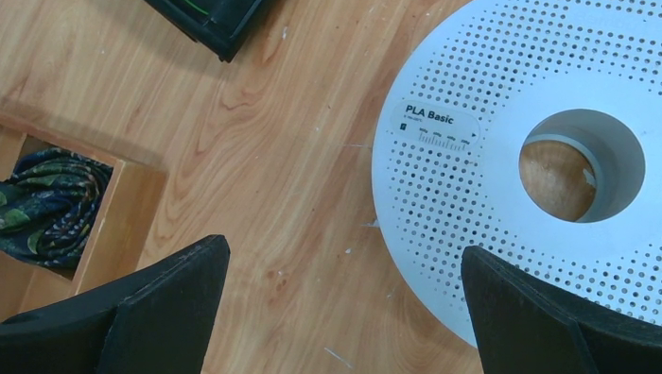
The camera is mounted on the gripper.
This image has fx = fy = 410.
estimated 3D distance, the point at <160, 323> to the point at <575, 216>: 24.0 cm
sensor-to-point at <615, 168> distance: 21.5 cm
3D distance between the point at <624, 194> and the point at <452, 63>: 10.8 cm
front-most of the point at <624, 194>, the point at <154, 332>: The point at <154, 332>
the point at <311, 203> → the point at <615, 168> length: 18.4 cm
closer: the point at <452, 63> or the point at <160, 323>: The point at <160, 323>
